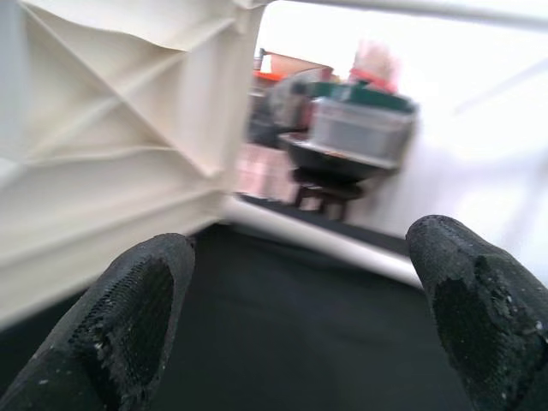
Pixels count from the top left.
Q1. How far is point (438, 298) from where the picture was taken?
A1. Maybe 8.2 centimeters.

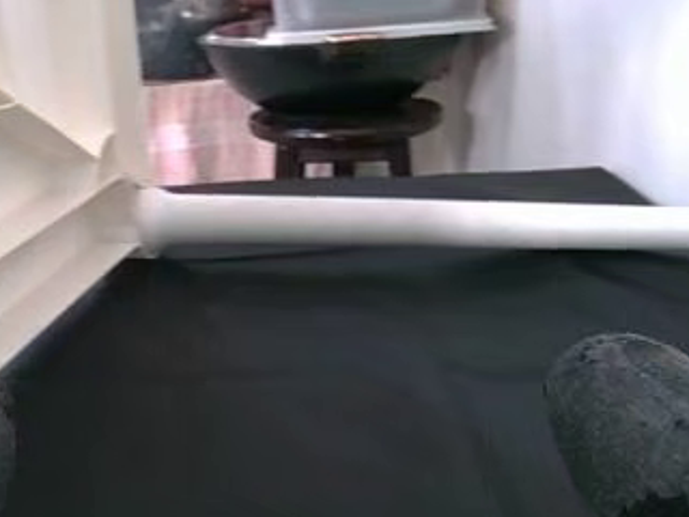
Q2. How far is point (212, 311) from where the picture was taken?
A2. Maybe 59.2 centimeters.

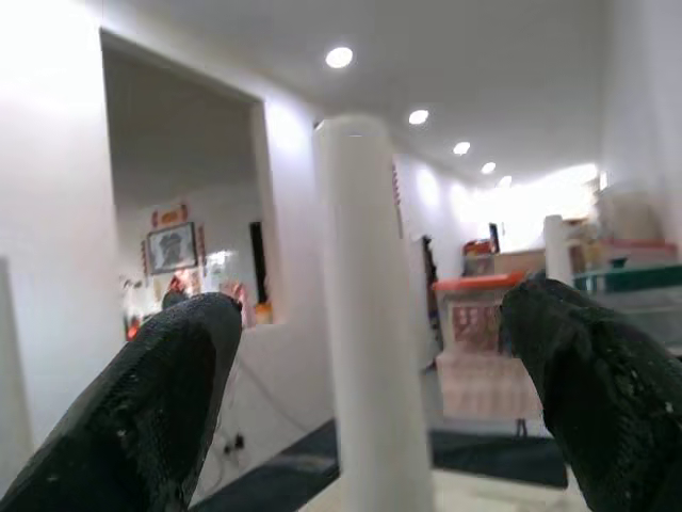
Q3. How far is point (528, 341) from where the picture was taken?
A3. Maybe 8.8 centimeters.

